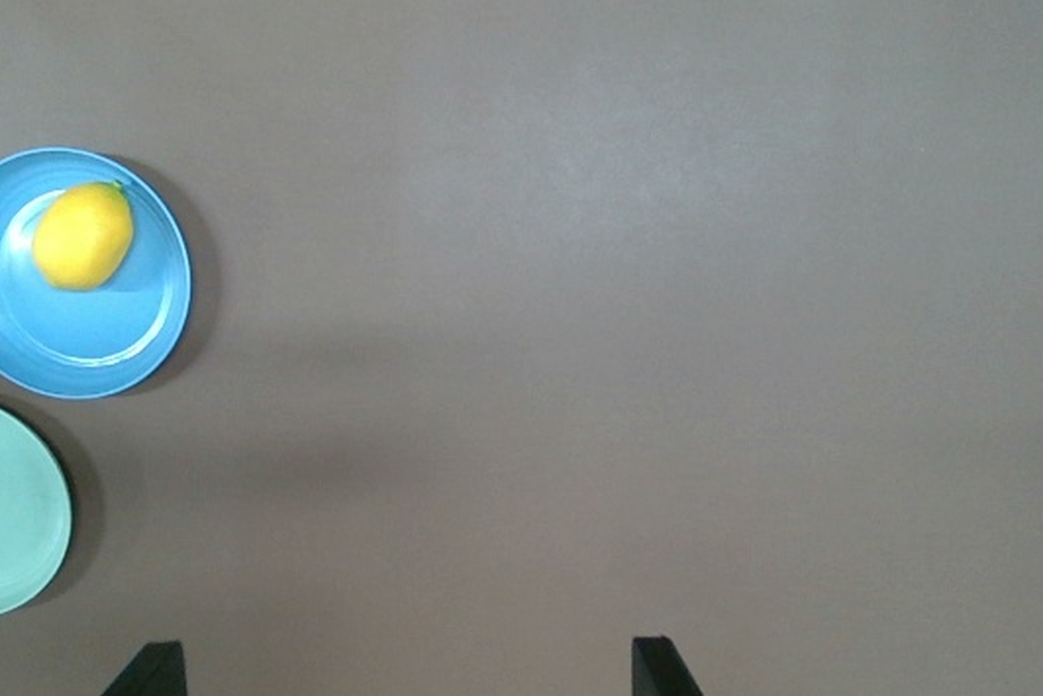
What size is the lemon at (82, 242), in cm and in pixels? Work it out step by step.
Real size ≈ 7.9 cm
Edges: (82, 185), (82, 289)
Apparent size = 289 - 185 = 104 px
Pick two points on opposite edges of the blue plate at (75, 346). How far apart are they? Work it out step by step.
Real size ≈ 20.1 cm
Edges: (65, 148), (65, 397)
Apparent size = 397 - 148 = 249 px
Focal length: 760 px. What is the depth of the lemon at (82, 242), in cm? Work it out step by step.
Distance from the camera = focal length × real size / apparent size = 760 × 7.9 / 104 = 57.7 cm
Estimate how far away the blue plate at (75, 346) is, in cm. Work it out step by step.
Distance from the camera = focal length × real size / apparent size = 760 × 20.1 / 249 = 61.3 cm
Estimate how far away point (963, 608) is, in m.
0.660
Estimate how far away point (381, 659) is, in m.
0.682
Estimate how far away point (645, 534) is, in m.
0.655
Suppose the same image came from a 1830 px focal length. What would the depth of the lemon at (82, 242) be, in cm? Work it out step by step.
Distance from the camera = focal length × real size / apparent size = 1830 × 7.9 / 104 = 139.0 cm
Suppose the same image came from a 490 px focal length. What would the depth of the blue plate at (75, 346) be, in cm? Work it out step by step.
Distance from the camera = focal length × real size / apparent size = 490 × 20.1 / 249 = 39.6 cm
